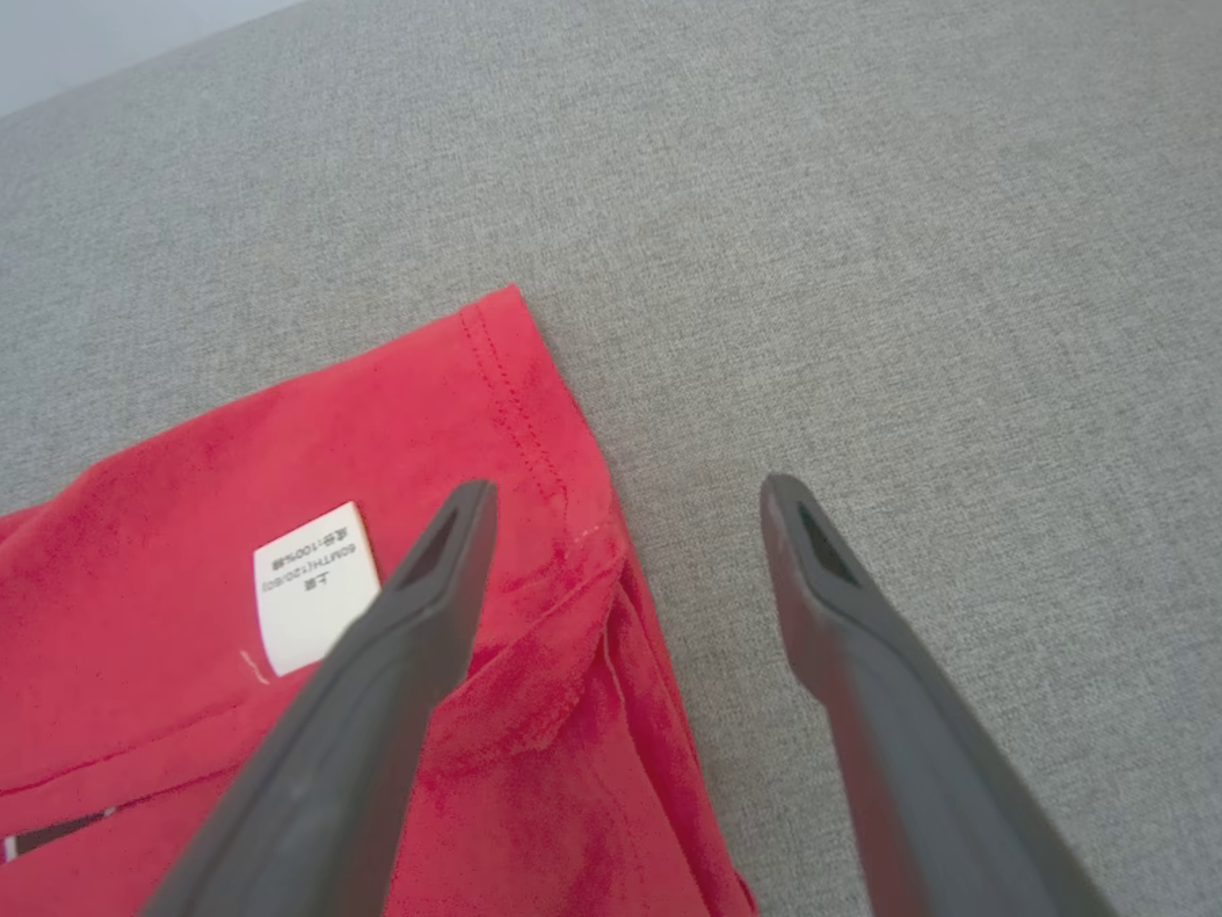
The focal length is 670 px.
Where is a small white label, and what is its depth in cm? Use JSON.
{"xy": [315, 573], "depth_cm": 17.2}
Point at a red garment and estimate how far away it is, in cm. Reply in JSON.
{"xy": [31, 684], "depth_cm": 17.0}
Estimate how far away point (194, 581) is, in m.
0.176
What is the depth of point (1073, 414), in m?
0.171
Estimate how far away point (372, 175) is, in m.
0.234
